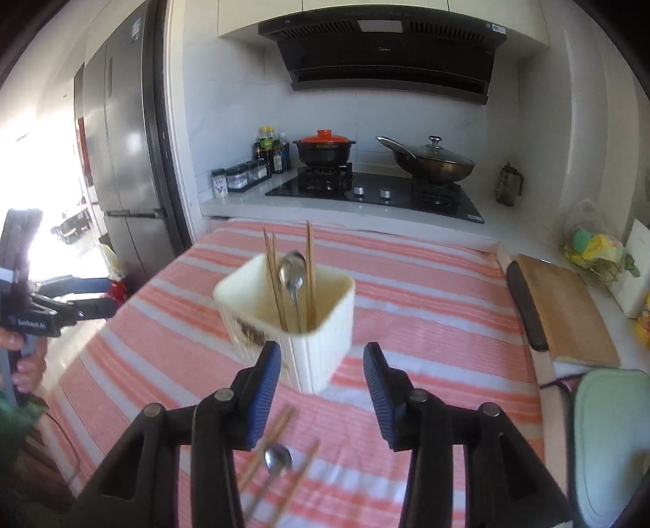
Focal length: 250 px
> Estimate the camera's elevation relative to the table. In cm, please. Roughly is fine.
It's 31 cm up.
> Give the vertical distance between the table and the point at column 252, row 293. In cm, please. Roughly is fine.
Its height is 8 cm.
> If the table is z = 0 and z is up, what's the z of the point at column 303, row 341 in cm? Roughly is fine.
It's 12 cm up.
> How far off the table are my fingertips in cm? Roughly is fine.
The tips are 21 cm up.
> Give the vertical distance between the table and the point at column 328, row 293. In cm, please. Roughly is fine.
Its height is 9 cm.
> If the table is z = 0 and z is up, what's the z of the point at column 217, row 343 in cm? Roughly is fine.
It's 0 cm up.
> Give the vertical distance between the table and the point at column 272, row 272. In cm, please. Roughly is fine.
Its height is 11 cm.
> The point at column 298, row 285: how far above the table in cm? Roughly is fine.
It's 10 cm up.
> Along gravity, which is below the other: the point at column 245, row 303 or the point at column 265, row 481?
It's the point at column 265, row 481.
